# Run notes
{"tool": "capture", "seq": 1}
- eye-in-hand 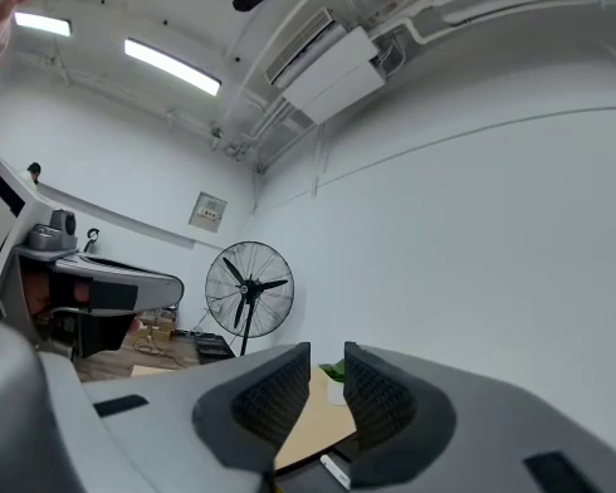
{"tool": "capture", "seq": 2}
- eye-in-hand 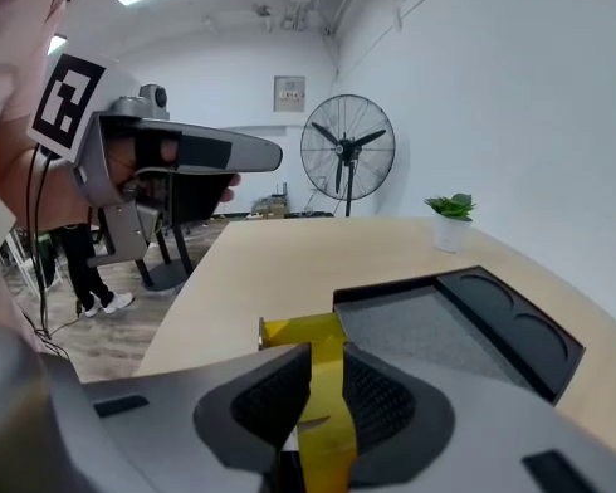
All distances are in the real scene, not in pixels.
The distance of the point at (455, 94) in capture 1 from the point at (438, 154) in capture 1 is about 0.55 metres.
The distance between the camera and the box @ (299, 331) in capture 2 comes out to 0.21 metres.
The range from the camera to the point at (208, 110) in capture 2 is 2.26 metres.
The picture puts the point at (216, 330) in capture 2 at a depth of 0.24 metres.
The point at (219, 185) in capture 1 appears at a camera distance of 2.84 metres.
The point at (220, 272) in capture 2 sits 0.37 metres from the camera.
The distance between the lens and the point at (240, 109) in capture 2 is 2.31 metres.
